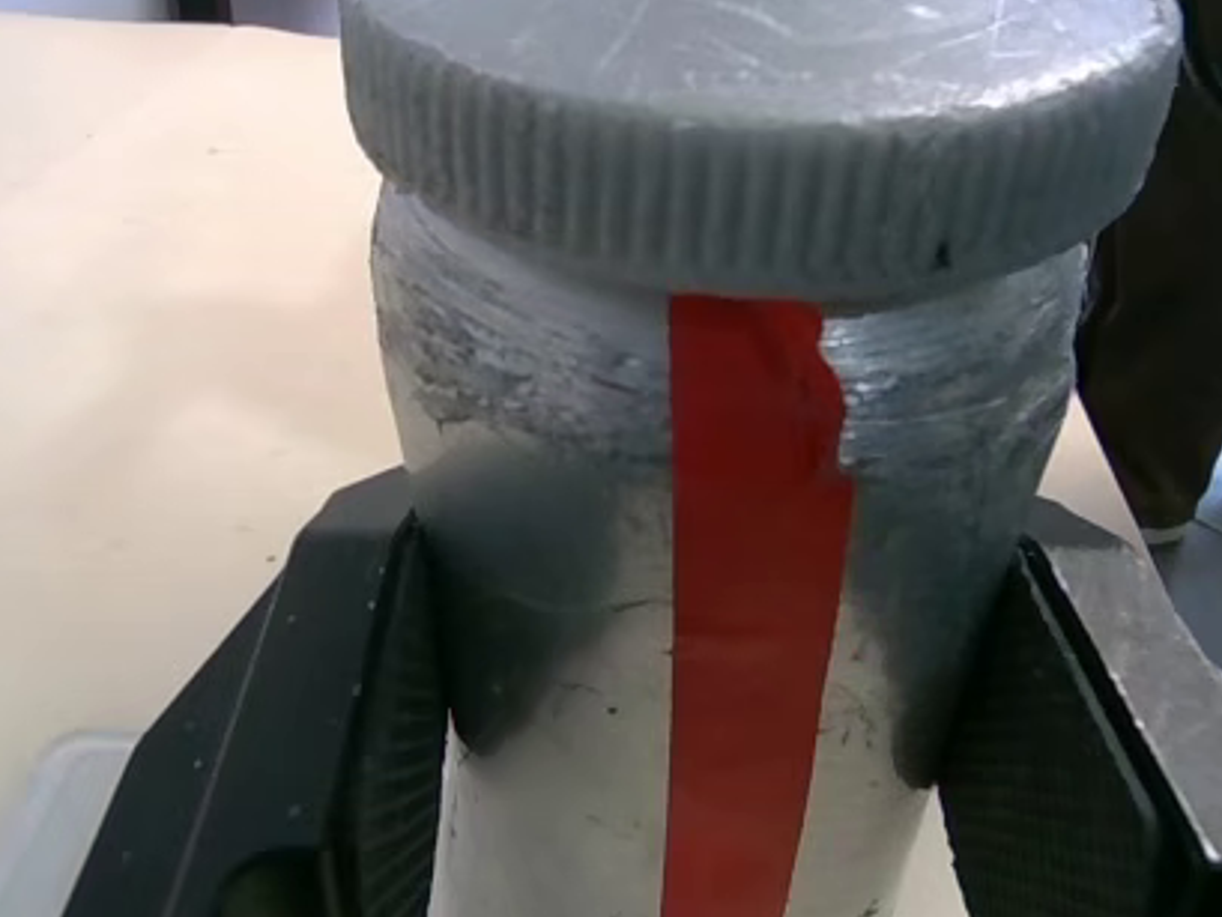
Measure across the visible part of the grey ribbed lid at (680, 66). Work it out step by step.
True span ≈ 4.4 cm
Opposite edges: (344, 33), (1164, 115)
Span in the image = √((1164 - 344)² + (115 - 33)²) = 824 px
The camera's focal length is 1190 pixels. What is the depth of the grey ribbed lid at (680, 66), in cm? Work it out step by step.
Depth = focal length × true span / span in the image = 1190 × 4.4 / 824 = 6.4 cm
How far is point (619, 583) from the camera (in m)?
0.067
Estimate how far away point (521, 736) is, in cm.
7.9
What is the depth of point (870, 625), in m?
0.068
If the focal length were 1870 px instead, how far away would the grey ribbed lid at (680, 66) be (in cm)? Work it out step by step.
Depth = focal length × true span / span in the image = 1870 × 4.4 / 824 = 10.0 cm
